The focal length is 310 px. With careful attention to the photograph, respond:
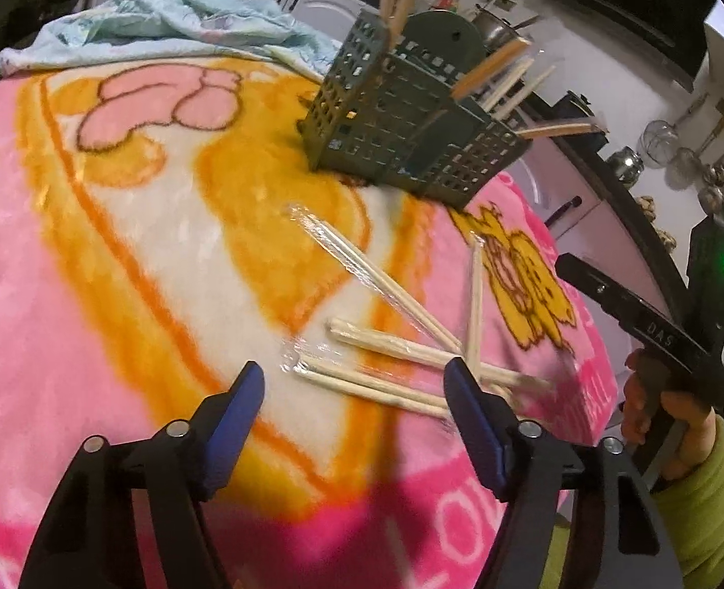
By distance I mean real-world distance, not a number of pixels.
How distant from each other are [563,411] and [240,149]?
0.350 metres

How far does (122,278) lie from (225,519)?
4.35 inches

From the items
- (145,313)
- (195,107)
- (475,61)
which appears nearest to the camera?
(145,313)

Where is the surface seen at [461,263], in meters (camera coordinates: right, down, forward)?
(0.085, -0.027, 0.259)

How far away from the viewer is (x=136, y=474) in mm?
53

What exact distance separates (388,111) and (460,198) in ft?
0.460

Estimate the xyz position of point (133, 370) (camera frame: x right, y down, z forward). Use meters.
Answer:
(-0.090, 0.030, 0.097)

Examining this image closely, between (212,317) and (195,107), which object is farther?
(195,107)

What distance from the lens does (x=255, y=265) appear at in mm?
153

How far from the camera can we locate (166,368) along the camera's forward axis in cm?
10.6

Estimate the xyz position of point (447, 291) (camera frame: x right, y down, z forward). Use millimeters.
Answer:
(63, -2, 226)

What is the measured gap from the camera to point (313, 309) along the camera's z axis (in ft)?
0.520

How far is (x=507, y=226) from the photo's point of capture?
380 mm

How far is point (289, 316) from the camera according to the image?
14.9cm

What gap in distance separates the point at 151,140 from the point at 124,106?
0.060 meters

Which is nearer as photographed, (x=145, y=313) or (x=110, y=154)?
(x=145, y=313)

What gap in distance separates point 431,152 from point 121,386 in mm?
265

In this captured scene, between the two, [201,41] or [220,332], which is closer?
[220,332]

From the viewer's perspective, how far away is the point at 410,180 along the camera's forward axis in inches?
10.43

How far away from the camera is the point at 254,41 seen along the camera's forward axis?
0.924 ft

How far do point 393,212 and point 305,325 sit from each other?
134 mm

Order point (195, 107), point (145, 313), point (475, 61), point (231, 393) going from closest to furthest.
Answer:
point (231, 393)
point (145, 313)
point (195, 107)
point (475, 61)

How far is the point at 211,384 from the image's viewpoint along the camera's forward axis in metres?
0.113
